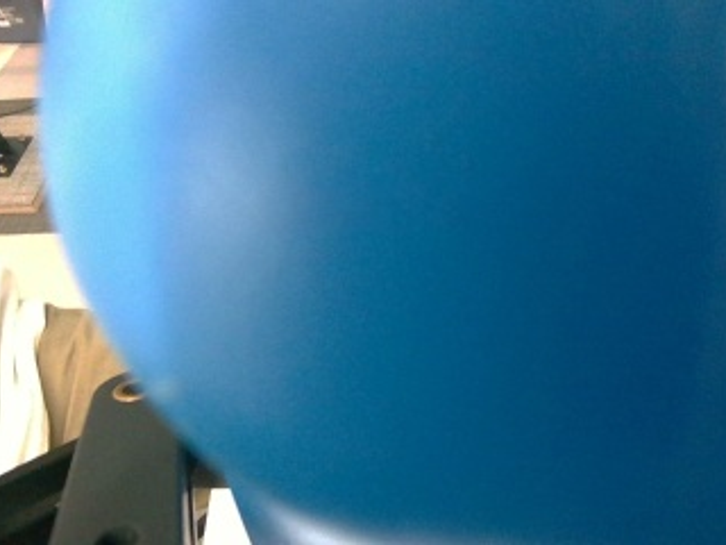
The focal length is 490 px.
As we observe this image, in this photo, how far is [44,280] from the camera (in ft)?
3.43

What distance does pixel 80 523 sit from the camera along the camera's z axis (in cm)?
5.6

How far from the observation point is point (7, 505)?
69mm

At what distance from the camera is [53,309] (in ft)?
1.30

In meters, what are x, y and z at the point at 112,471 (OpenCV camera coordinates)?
(-0.034, 0.027, 0.065)

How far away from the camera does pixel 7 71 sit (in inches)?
60.43

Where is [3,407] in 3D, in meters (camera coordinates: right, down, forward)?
(-0.242, 0.091, 0.320)

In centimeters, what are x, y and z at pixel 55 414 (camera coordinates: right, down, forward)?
(-22.1, 10.2, 34.4)

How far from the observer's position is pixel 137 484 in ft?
0.21

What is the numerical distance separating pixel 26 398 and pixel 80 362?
0.04m

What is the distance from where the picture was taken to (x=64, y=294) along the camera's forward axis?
1027mm

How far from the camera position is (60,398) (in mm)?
347

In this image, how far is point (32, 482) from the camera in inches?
2.86
